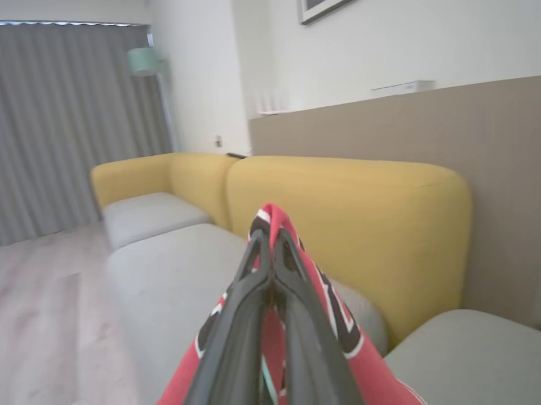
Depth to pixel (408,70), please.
1168 mm
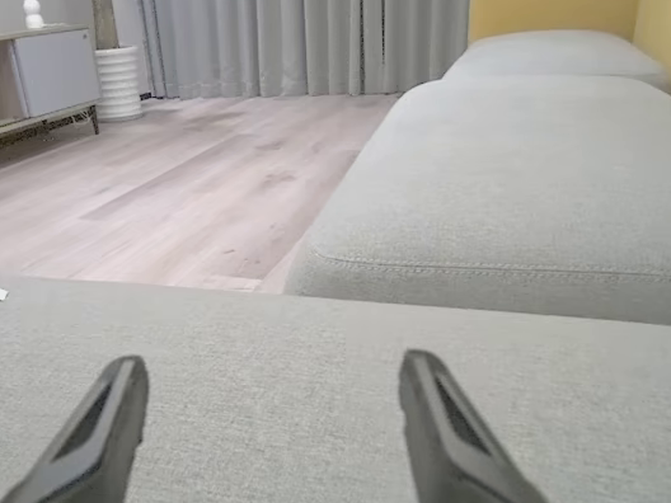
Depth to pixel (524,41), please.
2261 mm
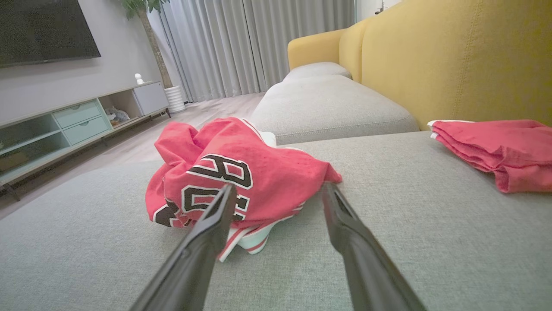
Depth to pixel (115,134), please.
2652 mm
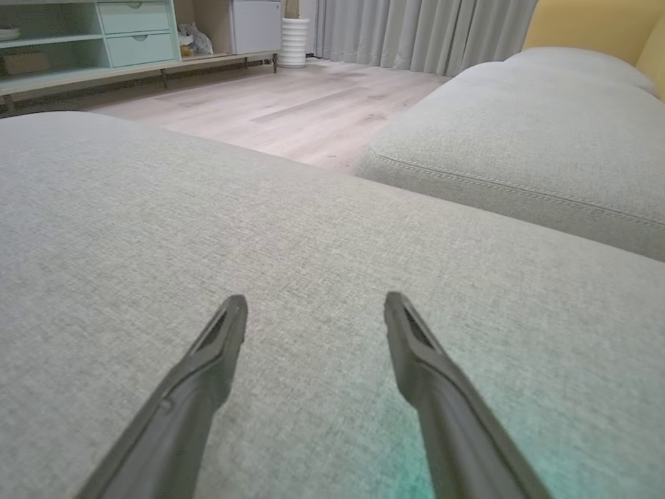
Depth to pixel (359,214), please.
219 mm
